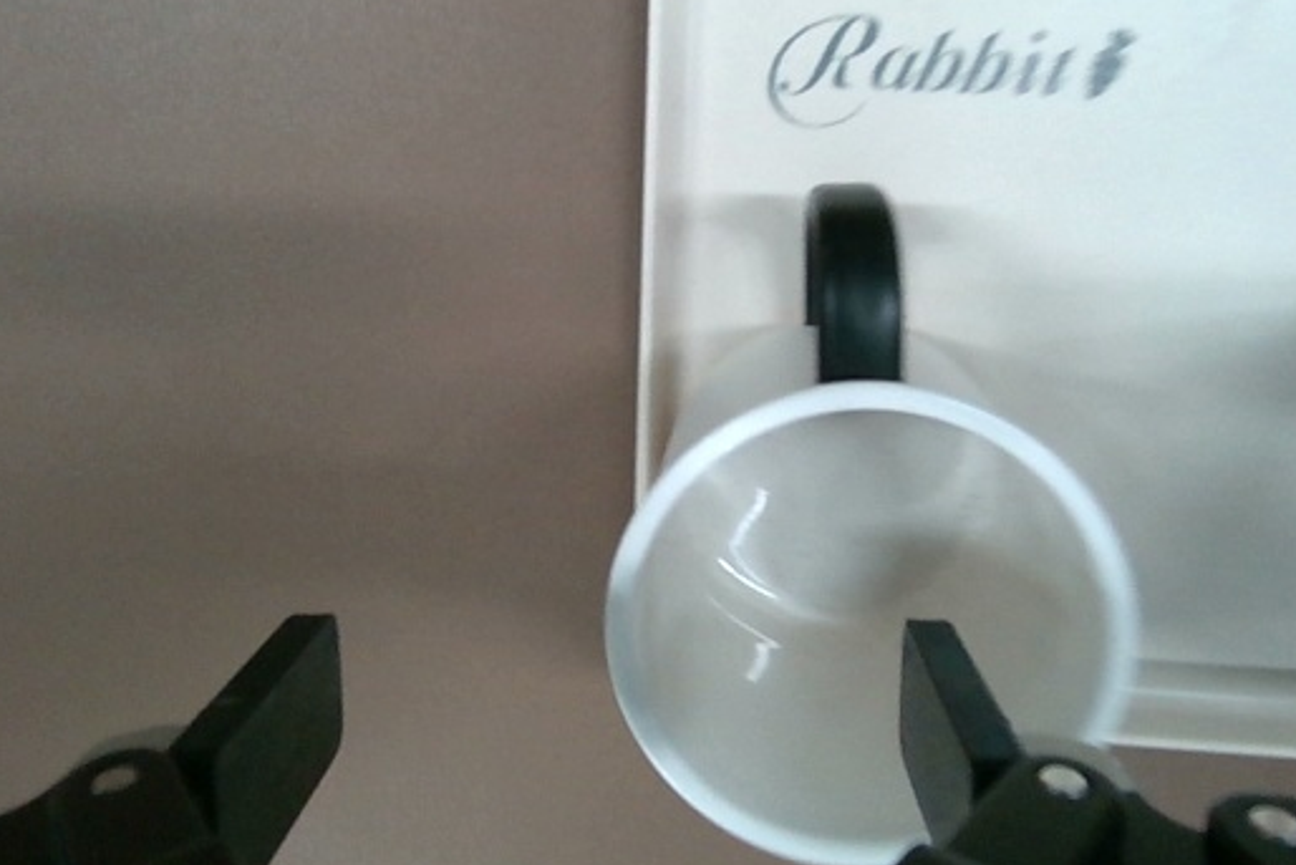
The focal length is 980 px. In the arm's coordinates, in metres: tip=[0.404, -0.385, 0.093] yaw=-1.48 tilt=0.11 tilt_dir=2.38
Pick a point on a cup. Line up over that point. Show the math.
Cup: at (838, 498)
Going straight down, the gripper lands at: (631, 632)
Error right in the picture: about 0.045 m
Error up in the picture: about -0.005 m (measured in the arm's xy plane; from this camera angle, the point appears above the landing spot)
Picture right, in the arm's axes = (cos(yaw), sin(yaw)) = (cos(-1.48), sin(-1.48)) = (0.091, -0.996)
Picture up, in the arm's axes = (-sin(yaw), cos(yaw)) = (0.996, 0.091)
Move = error right * picture right + error up * picture up = 0.045 * (0.091, -0.996) + (-0.005) * (0.996, 0.091) = (-0.001, -0.045) m
New position = tip + move = (0.404, -0.385) + (-0.001, -0.045) = (0.403, -0.430) m
Length of the move = sqrt((-0.001)^2 + (-0.045)^2) = 0.045 m
Lined up before moving (within 0.02 m)? 0.045 >= 0.02, so no
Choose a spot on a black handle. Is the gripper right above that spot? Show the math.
Black handle: at (856, 283)
Going straight down, the gripper lands at: (631, 632)
Error right in the picture: about 0.042 m
Error up in the picture: about 0.062 m
Picture right, in the arm's axes = (cos(yaw), sin(yaw)) = (cos(-1.48), sin(-1.48)) = (0.091, -0.996)
Picture up, in the arm's axes = (-sin(yaw), cos(yaw)) = (0.996, 0.091)
Move = error right * picture right + error up * picture up = 0.042 * (0.091, -0.996) + 0.062 * (0.996, 0.091) = (0.066, -0.036) m
New position = tip + move = (0.404, -0.385) + (0.066, -0.036) = (0.470, -0.421) m
Length of the move = sqrt(0.066^2 + (-0.036)^2) = 0.075 m
Lined up (within 0.02 m)? 0.075 >= 0.02, so no
